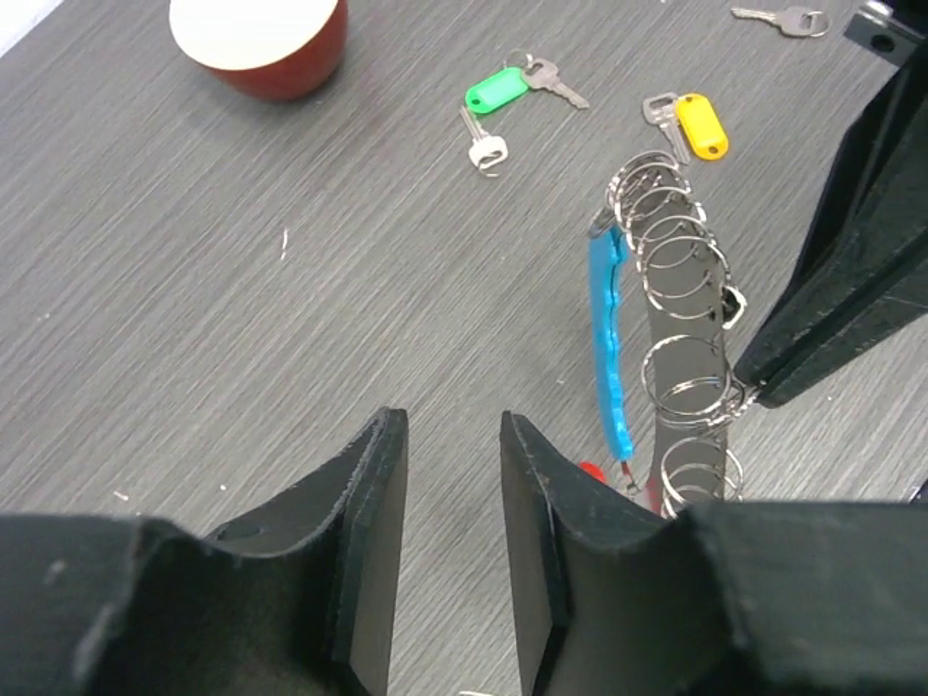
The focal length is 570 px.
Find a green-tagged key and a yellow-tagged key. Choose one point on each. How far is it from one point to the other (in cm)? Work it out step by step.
Green-tagged key: at (500, 87), depth ≈ 38.1 cm
Yellow-tagged key: at (698, 116), depth ≈ 35.3 cm
Offset across the image ≈ 12.5 cm
Depth offset = 38.1 - 35.3 = 2.8 cm
Distance = √(offset across the image² + depth offset²) = √(12.5² + 2.8²) = 12.8 cm
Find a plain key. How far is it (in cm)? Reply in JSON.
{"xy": [801, 22], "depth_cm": 36.6}
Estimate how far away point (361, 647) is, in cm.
8.1
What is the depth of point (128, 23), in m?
0.457
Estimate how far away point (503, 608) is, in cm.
29.6
